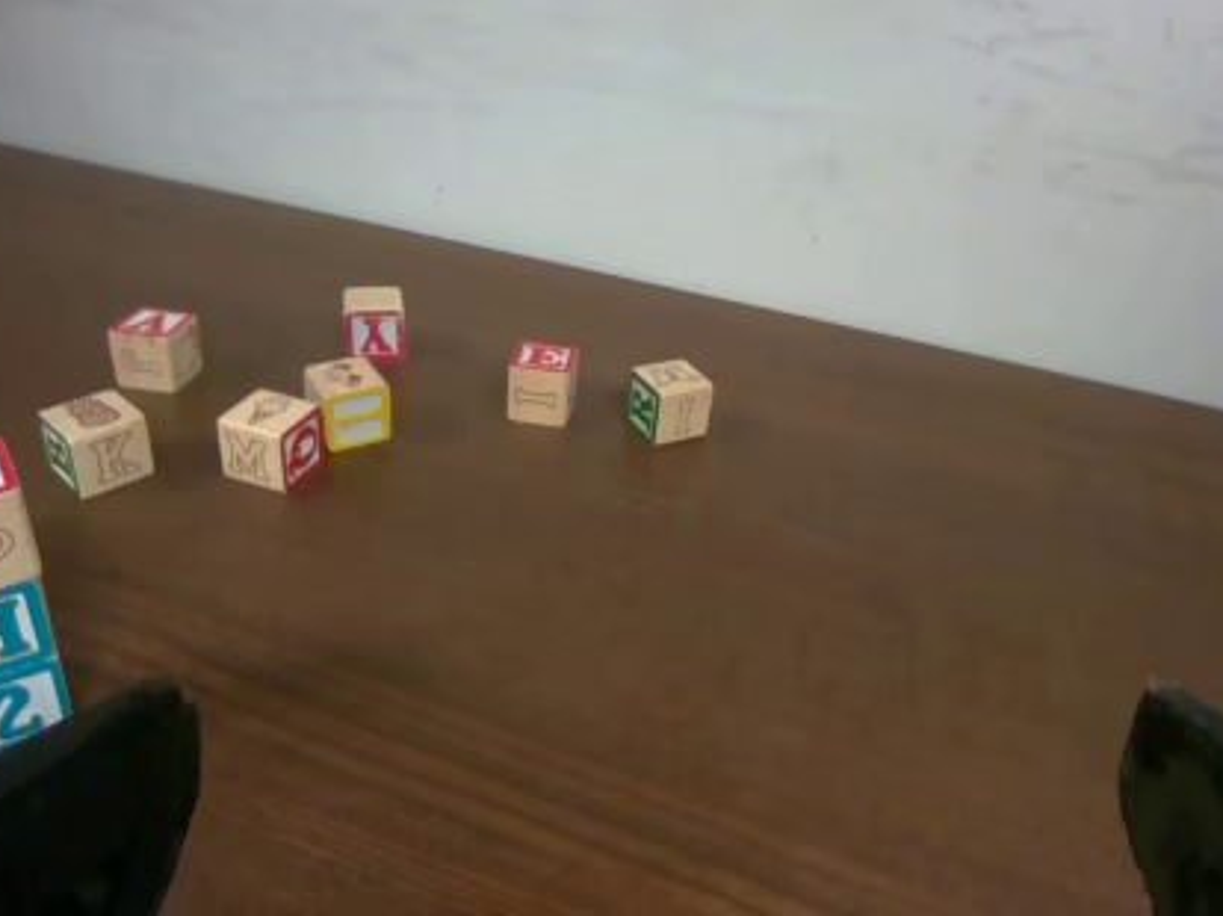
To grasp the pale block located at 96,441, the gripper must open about 0.04 m.
